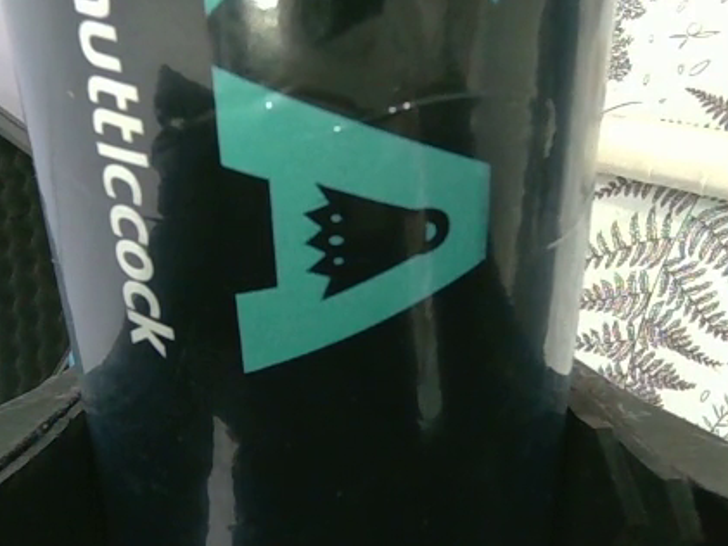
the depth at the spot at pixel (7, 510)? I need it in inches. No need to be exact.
The camera is 3 in from the spot at pixel (7, 510).
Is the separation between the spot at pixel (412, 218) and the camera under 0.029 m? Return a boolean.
False
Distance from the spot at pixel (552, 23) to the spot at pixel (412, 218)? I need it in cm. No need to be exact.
About 2 cm, straight-line.
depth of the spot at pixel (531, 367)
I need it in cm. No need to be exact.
About 8 cm.
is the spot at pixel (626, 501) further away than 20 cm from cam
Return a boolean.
False
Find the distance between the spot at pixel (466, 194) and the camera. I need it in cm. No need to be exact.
Close to 7 cm.
